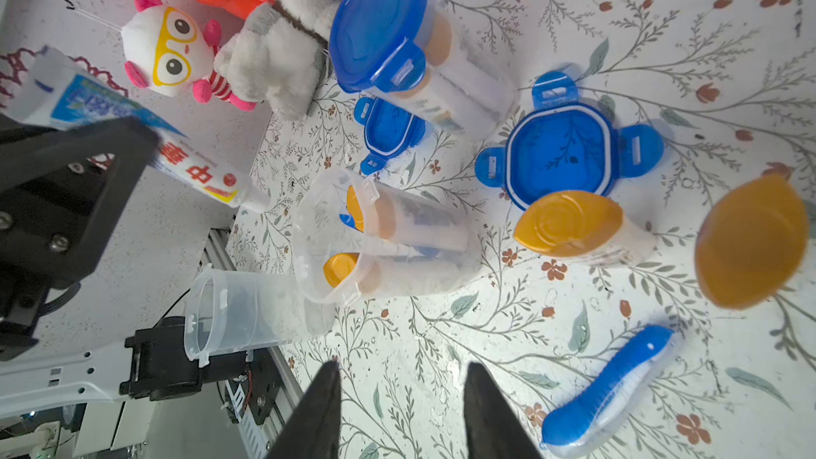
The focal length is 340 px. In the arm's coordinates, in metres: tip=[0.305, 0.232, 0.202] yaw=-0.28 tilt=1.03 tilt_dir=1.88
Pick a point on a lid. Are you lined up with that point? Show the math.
Lid: pixel (753, 233)
Spot straight below the gripper: (599, 344)
Error right in the image: about 0.080 m
Error up in the image: about 0.040 m
Image right, in the arm's axes = (cos(yaw), sin(yaw)) = (cos(-0.28), sin(-0.28)) = (0.961, -0.276)
Image up, in the arm's axes = (-sin(yaw), cos(yaw)) = (0.276, 0.961)
Move = error right * image right + error up * image up = 0.080 * (0.961, -0.276) + 0.040 * (0.276, 0.961) = (0.088, 0.016) m
New position = tip + move = (0.305, 0.232) + (0.088, 0.016) = (0.393, 0.248) m
Distance to move = sqrt(0.088^2 + 0.016^2) = 0.089 m
Lined up (within 0.02 m)? 0.089 >= 0.02, so no
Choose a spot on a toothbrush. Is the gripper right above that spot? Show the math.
Toothbrush: pixel (582, 423)
Spot straight below the gripper: (599, 344)
Error right in the image: about -0.013 m
Error up in the image: about -0.042 m
Image right, in the arm's axes = (cos(yaw), sin(yaw)) = (cos(-0.28), sin(-0.28)) = (0.961, -0.276)
Image up, in the arm's axes = (-sin(yaw), cos(yaw)) = (0.276, 0.961)
Move = error right * image right + error up * image up = -0.013 * (0.961, -0.276) + (-0.042) * (0.276, 0.961) = (-0.024, -0.037) m
New position = tip + move = (0.305, 0.232) + (-0.024, -0.037) = (0.281, 0.195) m
Distance to move = sqrt((-0.024)^2 + (-0.037)^2) = 0.044 m
Lined up (within 0.02 m)? 0.044 >= 0.02, so no
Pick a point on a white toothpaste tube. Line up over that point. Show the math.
White toothpaste tube: pixel (62, 98)
Spot straight below the gripper: (599, 344)
Error right in the image: about -0.100 m
Error up in the image: about 0.088 m
Image right, in the arm's axes = (cos(yaw), sin(yaw)) = (cos(-0.28), sin(-0.28)) = (0.961, -0.276)
Image up, in the arm's axes = (-sin(yaw), cos(yaw)) = (0.276, 0.961)
Move = error right * image right + error up * image up = -0.100 * (0.961, -0.276) + 0.088 * (0.276, 0.961) = (-0.072, 0.112) m
New position = tip + move = (0.305, 0.232) + (-0.072, 0.112) = (0.233, 0.344) m
Distance to move = sqrt((-0.072)^2 + 0.112^2) = 0.133 m
Already lined up (within 0.02 m)? 0.133 >= 0.02, so no
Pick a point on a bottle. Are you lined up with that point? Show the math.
Bottle: pixel (575, 226)
Spot straight below the gripper: (599, 344)
Error right in the image: about 0.030 m (as if seen from straight overhead; perspective puts the point's pixel left of the landing spot)
Error up in the image: about 0.049 m
Image right, in the arm's axes = (cos(yaw), sin(yaw)) = (cos(-0.28), sin(-0.28)) = (0.961, -0.276)
Image up, in the arm's axes = (-sin(yaw), cos(yaw)) = (0.276, 0.961)
Move = error right * image right + error up * image up = 0.030 * (0.961, -0.276) + 0.049 * (0.276, 0.961) = (0.042, 0.039) m
New position = tip + move = (0.305, 0.232) + (0.042, 0.039) = (0.347, 0.271) m
Distance to move = sqrt(0.042^2 + 0.039^2) = 0.057 m
Lined up (within 0.02 m)? 0.057 >= 0.02, so no
